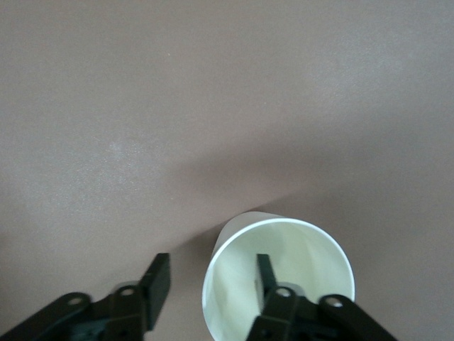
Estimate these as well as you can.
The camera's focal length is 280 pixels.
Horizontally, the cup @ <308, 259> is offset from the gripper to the right.
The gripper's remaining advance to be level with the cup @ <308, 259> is 17 millimetres.
